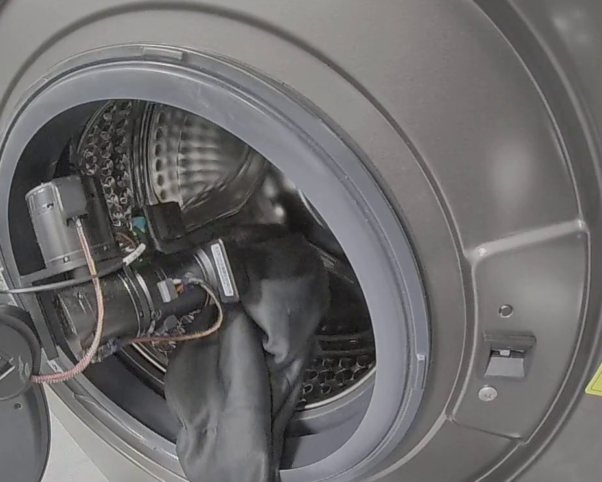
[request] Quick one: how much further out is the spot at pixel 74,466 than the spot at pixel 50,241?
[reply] 38.1cm
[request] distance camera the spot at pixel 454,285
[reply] 13.0cm
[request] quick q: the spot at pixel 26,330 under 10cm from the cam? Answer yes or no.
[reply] No
